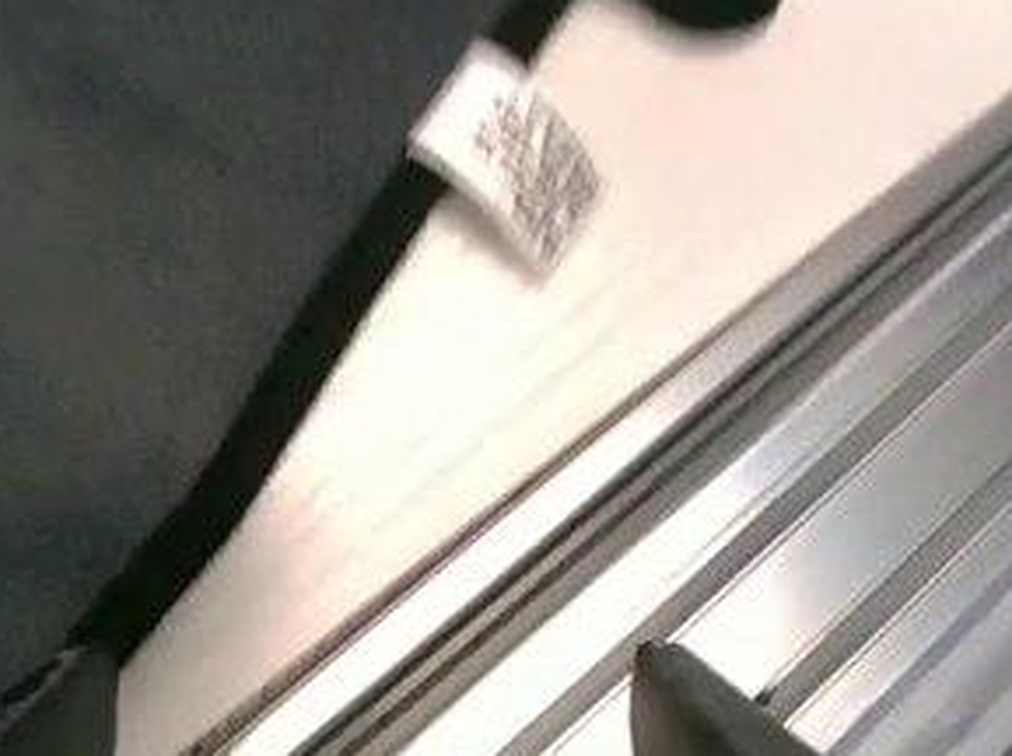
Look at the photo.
Compute the depth of the small white label in camera coordinates.

~226 mm

The small white label, length end to end?

~32 mm

